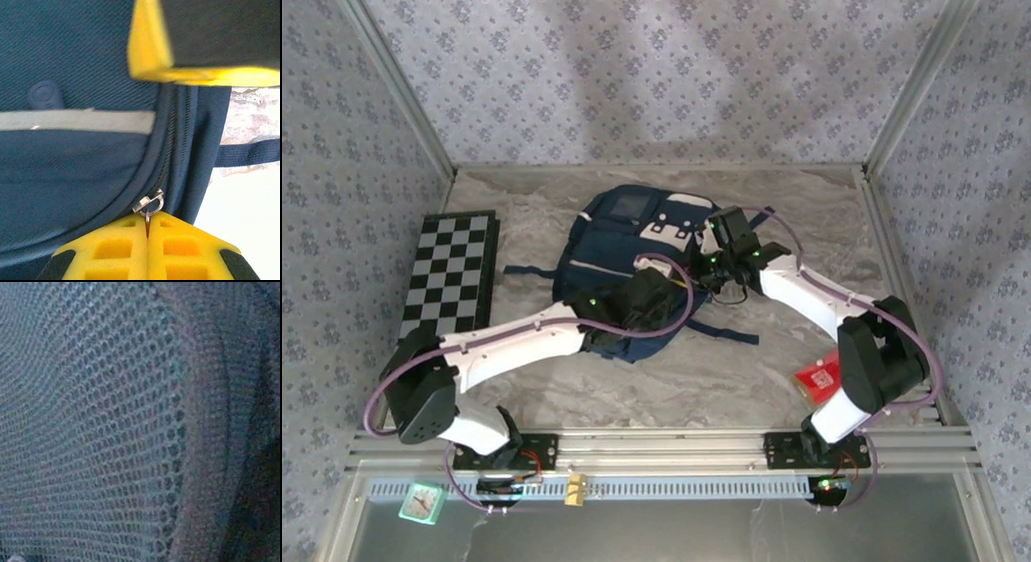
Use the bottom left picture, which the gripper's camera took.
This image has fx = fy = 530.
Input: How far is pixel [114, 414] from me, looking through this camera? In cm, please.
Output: 8.6
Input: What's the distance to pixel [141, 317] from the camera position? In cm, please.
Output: 7.9
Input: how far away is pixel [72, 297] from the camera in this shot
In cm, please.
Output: 9.1
